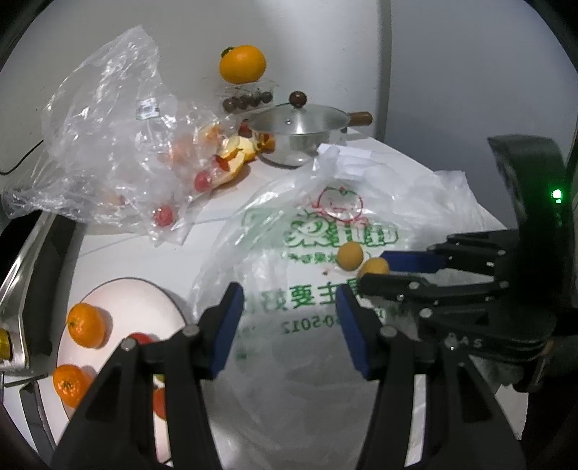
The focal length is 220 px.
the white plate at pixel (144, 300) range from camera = 0.163 meters.
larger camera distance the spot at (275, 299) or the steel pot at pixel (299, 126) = The steel pot at pixel (299, 126).
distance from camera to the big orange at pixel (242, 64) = 0.328 meters.
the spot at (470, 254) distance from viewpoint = 0.125 meters.
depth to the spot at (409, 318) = 0.159 meters.
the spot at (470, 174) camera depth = 0.365 meters.
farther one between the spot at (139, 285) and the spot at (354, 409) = The spot at (139, 285).
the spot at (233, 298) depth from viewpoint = 0.102 meters.
